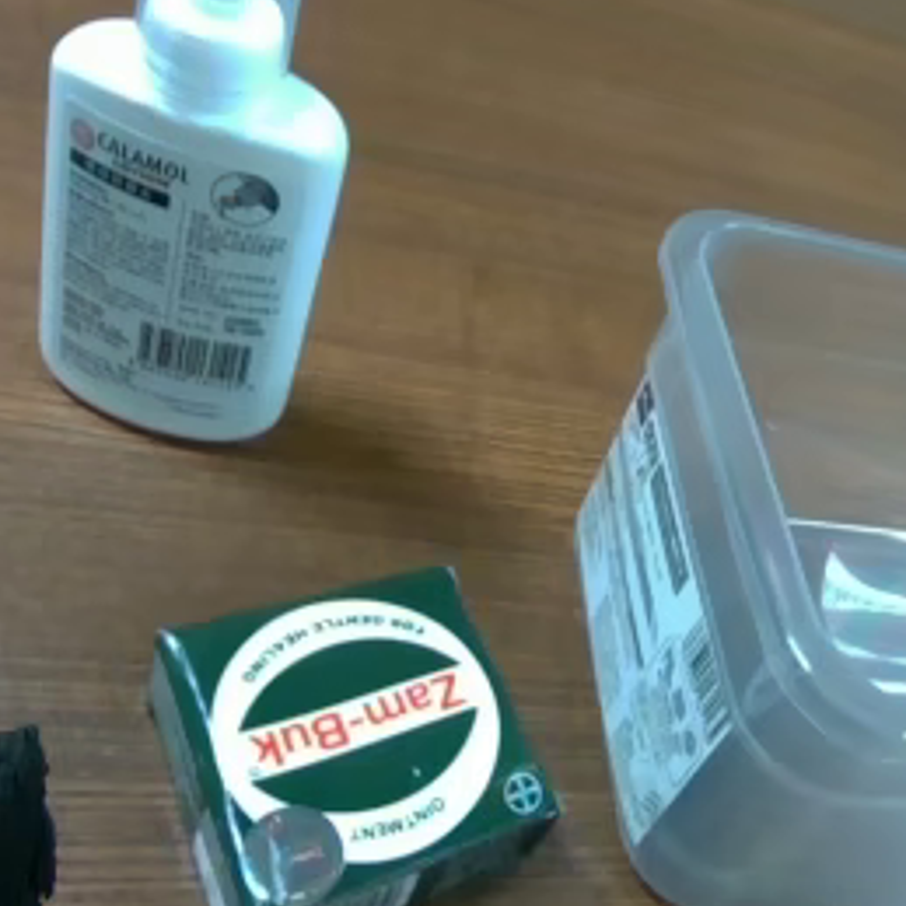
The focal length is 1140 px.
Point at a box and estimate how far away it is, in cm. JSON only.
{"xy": [365, 792], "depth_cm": 21.0}
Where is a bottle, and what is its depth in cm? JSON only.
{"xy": [194, 134], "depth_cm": 22.4}
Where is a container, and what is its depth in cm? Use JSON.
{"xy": [869, 781], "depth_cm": 19.4}
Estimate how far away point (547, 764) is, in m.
0.258
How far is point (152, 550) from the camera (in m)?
0.260
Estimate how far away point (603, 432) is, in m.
0.341
